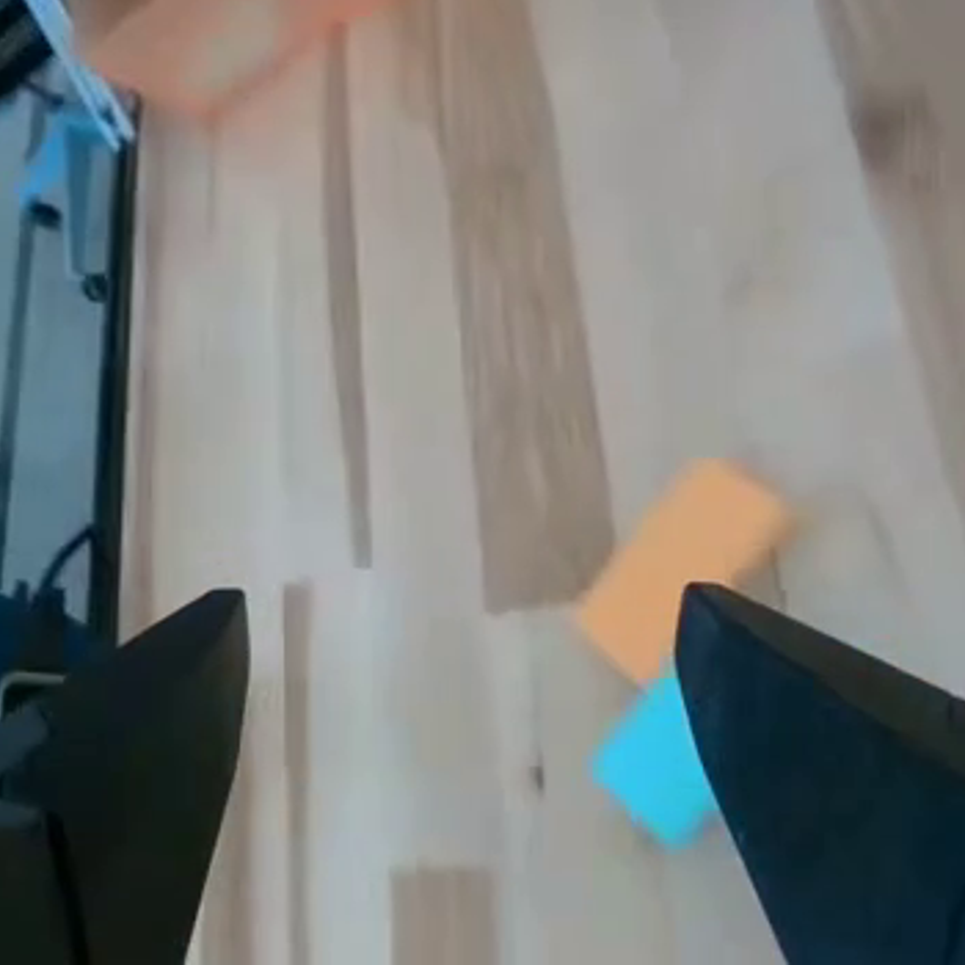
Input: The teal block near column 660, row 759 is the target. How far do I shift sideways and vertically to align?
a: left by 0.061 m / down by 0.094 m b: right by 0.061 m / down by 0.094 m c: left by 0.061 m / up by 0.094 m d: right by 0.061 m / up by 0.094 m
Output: b
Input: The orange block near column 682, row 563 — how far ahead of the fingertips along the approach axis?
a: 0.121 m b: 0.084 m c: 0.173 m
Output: a
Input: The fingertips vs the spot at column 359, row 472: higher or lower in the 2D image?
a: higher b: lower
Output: b
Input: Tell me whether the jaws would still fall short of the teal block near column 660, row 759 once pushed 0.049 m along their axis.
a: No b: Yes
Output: b
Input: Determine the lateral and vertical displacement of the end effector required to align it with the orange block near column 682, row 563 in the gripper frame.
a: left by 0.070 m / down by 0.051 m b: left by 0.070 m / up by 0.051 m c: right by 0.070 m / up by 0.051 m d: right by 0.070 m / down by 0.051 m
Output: d
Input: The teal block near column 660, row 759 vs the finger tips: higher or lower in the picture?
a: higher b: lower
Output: b
